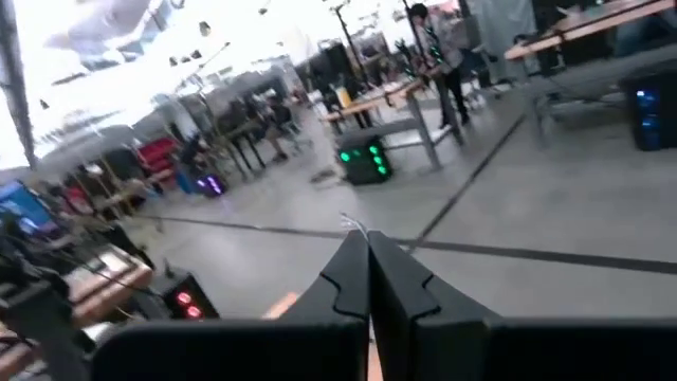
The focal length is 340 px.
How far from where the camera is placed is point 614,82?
2345mm

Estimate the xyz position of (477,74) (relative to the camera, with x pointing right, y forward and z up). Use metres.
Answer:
(1.901, 4.626, 1.532)

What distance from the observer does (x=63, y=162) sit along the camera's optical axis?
4526 mm

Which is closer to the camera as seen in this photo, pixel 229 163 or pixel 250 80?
pixel 250 80

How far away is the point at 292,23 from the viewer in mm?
5326

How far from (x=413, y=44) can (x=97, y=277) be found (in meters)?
3.52

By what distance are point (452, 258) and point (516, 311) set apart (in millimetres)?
564

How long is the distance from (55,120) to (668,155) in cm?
614.9

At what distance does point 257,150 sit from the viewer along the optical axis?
609.0cm

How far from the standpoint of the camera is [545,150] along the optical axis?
2.75m

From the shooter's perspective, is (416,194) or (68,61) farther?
(68,61)

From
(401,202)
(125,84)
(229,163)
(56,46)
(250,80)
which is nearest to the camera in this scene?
(401,202)

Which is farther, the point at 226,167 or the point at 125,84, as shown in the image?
the point at 226,167

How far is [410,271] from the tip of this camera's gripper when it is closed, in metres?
0.03

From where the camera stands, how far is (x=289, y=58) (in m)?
5.53

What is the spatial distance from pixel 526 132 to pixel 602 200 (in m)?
1.44

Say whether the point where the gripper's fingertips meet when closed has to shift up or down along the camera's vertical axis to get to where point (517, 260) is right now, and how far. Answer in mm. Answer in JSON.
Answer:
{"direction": "down", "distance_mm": 369}

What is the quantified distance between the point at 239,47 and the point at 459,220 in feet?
14.80

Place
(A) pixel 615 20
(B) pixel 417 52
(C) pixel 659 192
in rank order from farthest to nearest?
(B) pixel 417 52
(A) pixel 615 20
(C) pixel 659 192

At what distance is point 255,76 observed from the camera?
5.55 m

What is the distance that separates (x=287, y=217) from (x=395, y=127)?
62.93 inches

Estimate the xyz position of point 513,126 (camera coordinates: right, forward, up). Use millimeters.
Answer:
(1805, 3494, 628)

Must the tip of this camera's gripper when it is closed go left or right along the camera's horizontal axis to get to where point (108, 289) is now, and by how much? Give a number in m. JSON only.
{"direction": "left", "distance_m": 1.083}

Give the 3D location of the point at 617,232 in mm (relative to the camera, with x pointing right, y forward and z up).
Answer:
(1389, 1686, -221)

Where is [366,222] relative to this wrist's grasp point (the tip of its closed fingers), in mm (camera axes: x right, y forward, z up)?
(248, 2926, -289)

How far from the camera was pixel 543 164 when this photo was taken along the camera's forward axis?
2.58 metres

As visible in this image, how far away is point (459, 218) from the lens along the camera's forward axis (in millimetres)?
2432
